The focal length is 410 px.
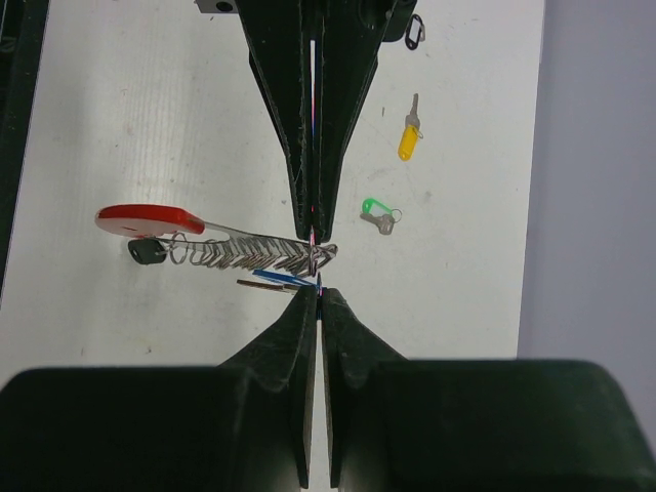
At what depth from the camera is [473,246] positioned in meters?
0.609

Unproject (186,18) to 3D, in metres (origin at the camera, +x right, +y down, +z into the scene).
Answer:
(-0.127, -0.205, 0.363)

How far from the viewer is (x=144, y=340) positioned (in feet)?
1.131

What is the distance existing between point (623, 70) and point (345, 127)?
2.349 feet

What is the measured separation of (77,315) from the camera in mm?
317

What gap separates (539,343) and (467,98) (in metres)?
0.417

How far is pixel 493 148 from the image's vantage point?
63.7 cm

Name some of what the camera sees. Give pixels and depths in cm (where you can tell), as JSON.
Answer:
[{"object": "keyring", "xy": [242, 248]}, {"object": "yellow-tagged key", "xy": [410, 139], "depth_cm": 53.0}, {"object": "green-tagged key", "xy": [374, 211], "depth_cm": 49.5}, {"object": "blue-tagged key", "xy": [275, 278]}, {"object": "table", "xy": [154, 101], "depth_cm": 34.9}]

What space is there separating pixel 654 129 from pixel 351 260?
492 millimetres

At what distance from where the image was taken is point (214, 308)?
38.1cm

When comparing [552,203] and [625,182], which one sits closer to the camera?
[625,182]

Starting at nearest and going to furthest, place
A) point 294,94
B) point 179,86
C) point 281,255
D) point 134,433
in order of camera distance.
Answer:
point 134,433 < point 294,94 < point 281,255 < point 179,86

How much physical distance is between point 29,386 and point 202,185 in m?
0.359

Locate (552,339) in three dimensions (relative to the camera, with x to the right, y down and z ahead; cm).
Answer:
(37.1, 15.5, 65.3)

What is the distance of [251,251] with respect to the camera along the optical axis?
0.174 meters

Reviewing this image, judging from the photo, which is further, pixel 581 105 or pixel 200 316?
pixel 581 105

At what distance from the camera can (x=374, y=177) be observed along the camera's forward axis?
0.494 meters

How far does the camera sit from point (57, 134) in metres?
0.308
